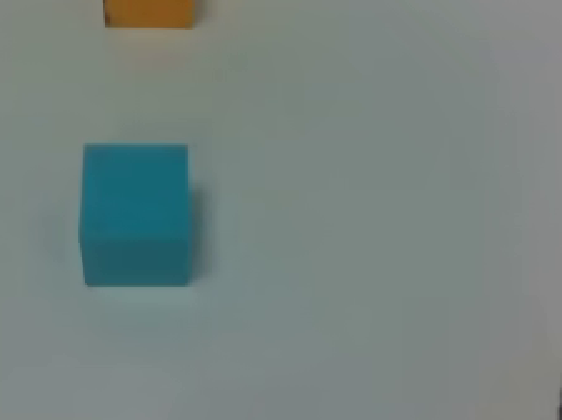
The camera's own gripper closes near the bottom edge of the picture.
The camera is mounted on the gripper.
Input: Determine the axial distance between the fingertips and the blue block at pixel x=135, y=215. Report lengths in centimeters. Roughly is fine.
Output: For the fingertips to be even with the blue block at pixel x=135, y=215, the arm must advance 24 centimeters.
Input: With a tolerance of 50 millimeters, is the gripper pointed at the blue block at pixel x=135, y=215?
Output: No.
